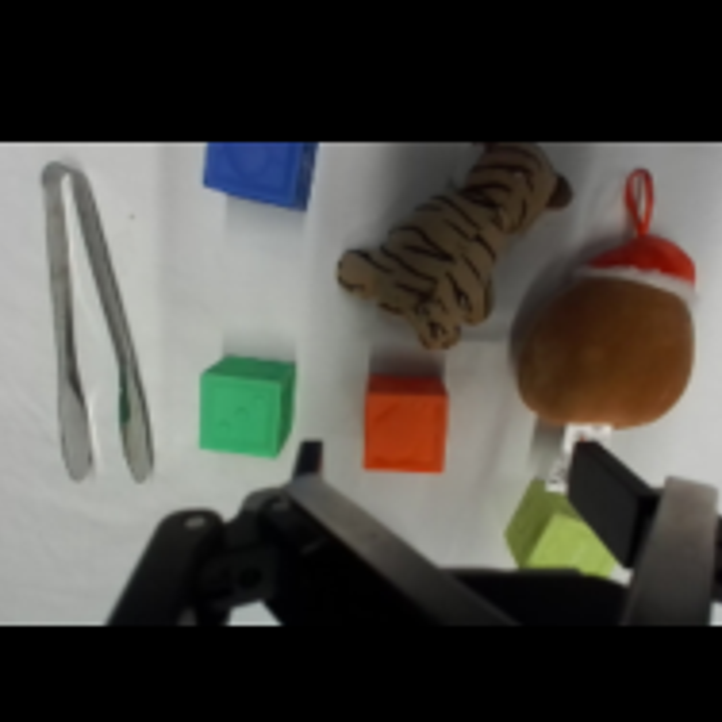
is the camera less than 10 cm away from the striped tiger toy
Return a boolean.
False
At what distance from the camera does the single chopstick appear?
There isn't a single chopstick in this view.
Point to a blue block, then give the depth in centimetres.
x=263, y=170, 28.2 cm
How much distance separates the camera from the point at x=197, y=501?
Roughly 38.4 cm
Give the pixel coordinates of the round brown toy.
x=604, y=339
